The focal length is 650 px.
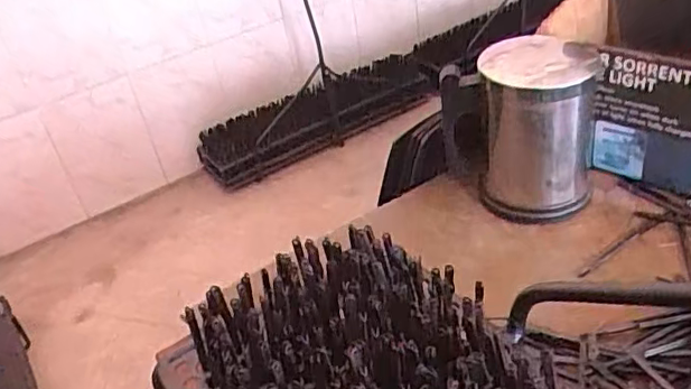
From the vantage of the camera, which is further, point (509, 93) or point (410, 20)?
point (410, 20)

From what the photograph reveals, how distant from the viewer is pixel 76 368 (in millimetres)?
1184

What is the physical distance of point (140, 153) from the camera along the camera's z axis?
60.80 inches

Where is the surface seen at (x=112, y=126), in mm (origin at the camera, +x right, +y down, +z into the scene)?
(-531, -156, 1480)

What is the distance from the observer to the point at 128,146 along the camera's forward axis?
1517mm

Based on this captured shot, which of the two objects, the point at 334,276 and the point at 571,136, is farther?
the point at 571,136

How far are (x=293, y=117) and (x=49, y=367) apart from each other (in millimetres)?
745

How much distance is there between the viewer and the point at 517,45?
0.477 meters

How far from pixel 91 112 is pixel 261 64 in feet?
1.418

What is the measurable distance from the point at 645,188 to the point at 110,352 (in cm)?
102.7

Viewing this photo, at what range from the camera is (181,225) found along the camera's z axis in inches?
61.40

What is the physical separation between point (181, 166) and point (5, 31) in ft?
1.600

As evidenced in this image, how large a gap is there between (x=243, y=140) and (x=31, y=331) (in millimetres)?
643

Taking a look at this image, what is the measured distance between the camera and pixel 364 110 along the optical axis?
1.639 meters

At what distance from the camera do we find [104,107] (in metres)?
1.453

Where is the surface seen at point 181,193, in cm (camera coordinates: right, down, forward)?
(-40.4, -0.3, 160.6)

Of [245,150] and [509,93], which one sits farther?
[245,150]

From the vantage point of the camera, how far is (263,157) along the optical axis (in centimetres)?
159.0

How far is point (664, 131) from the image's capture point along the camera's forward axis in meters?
0.453

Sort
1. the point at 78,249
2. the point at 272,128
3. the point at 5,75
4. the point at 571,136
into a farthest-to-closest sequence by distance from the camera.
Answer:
the point at 272,128 → the point at 78,249 → the point at 5,75 → the point at 571,136

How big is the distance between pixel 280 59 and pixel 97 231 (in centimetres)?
60.0

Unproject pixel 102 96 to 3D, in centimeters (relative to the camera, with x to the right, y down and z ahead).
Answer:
(-53.8, -21.6, 143.6)

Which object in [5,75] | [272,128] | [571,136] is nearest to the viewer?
[571,136]
